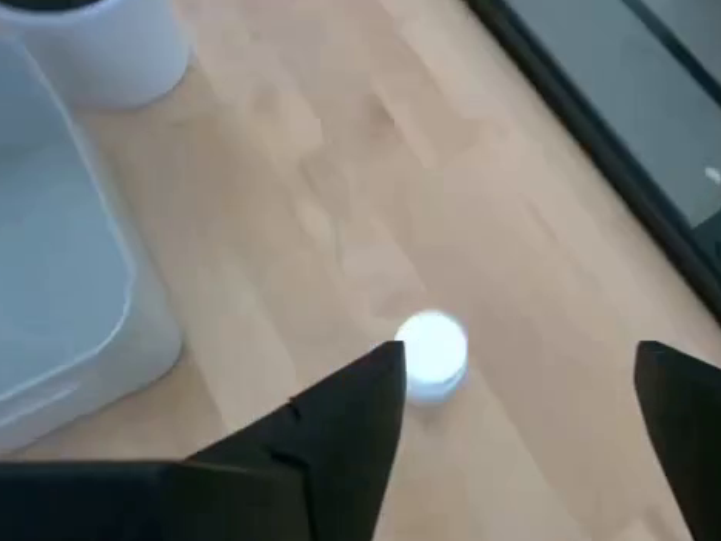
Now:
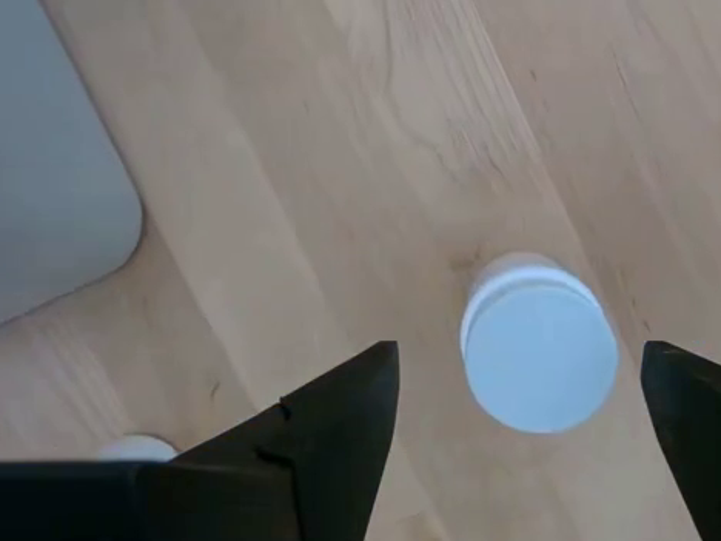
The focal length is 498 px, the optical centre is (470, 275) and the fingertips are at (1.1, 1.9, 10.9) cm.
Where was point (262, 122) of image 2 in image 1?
[265, 283]
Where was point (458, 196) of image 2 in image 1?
[382, 314]
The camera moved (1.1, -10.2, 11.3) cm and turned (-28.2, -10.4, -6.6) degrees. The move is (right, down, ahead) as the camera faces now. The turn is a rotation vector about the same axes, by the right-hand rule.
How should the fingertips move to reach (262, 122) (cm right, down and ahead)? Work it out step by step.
Same point in image 1: (265, 283)
Lens distortion: small
Corrected for the turn = (265, 283) rotated by (28.2, 10.4, 6.6) degrees = (362, 4)
Shift in y = 4 − 122 = -118 px
Pixels from centre = 4 − 275 = -271 px
Depth = (focal length × move down − pixels from centre × move ahead) ÷ shift = (498 × (-10.2) − (-271) × 11.3) ÷ (-118) = (-5079.6 − (-3062.3)) ÷ (-118) = -2017.3 ÷ (-118) = 17.1 cm
Right of the camera = (x − centre x) × depth ÷ focal length = (262 − 470) × 17.1 ÷ 498 = -7.1 cm
Down from the camera = (y − centre y) × depth ÷ focal length = (122 − 275) × 17.1 ÷ 498 = -5.3 cm
Offset = (right, down, depth) − fingertips = (-7.1, -5.3, 17.1) − (1.1, 1.9, 10.9) = (-8.2, -7.2, 6.2) cm
Would the fingertips close on that exact spot? no
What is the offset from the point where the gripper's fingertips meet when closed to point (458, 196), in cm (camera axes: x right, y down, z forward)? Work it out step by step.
Same point in image 1: (382, 314)
Lens distortion: small
Corrected for the turn = (382, 314) rotated by (28.2, 10.4, 6.6) degrees = (482, 51)
Shift in y = 51 − 196 = -145 px
Pixels from centre = 51 − 275 = -224 px
Depth = (focal length × move down − pixels from centre × move ahead) ÷ shift = (498 × (-10.2) − (-224) × 11.3) ÷ (-145) = (-5079.6 − (-2531.2)) ÷ (-145) = -2548.4 ÷ (-145) = 17.6 cm
Right of the camera = (x − centre x) × depth ÷ focal length = (458 − 470) × 17.6 ÷ 498 = -0.4 cm
Down from the camera = (y − centre y) × depth ÷ focal length = (196 − 275) × 17.6 ÷ 498 = -2.8 cm
Offset = (right, down, depth) − fingertips = (-0.4, -2.8, 17.6) − (1.1, 1.9, 10.9) = (-1.5, -4.7, 6.7) cm
Would the fingertips close on that exact spot? no
